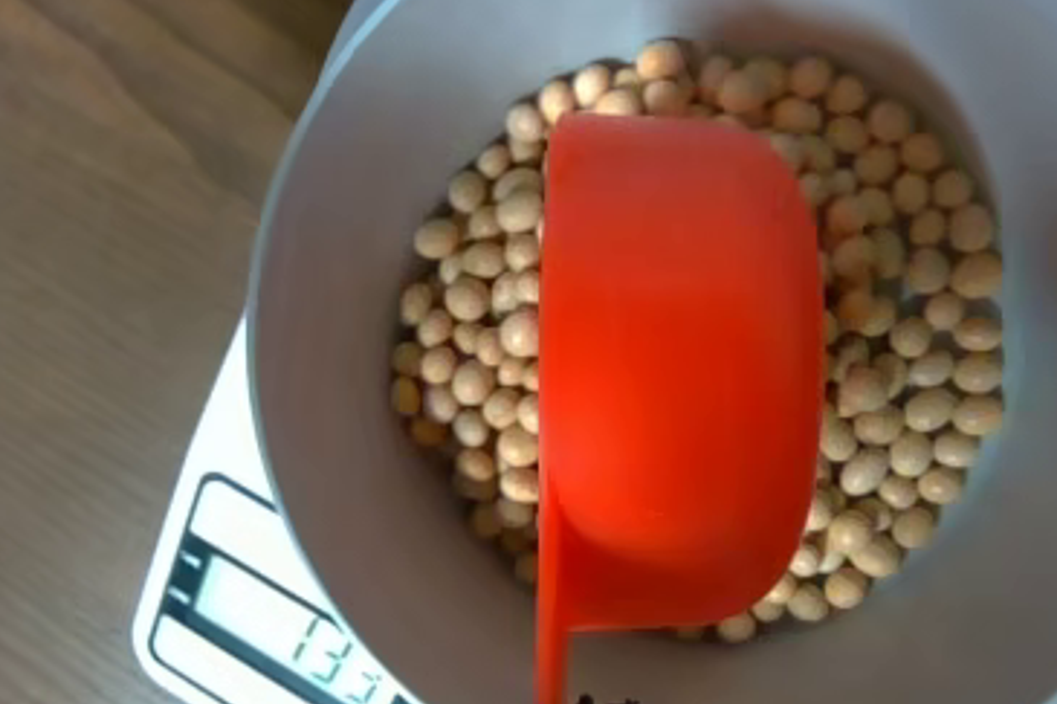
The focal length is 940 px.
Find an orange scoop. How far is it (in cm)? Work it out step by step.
Pixel: (684, 279)
Opposite edges: (538, 444), (816, 446)
Span in pixels = sqrt((816 - 538)^2 + (446 - 444)^2) = 278 px
Physical span ≈ 2.9 cm
Distance = focal length * physical span / span in pixels = 940 * 2.9 / 278 = 9.8 cm
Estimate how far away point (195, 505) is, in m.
0.207
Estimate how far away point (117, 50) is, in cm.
21.5
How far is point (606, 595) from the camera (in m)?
0.101
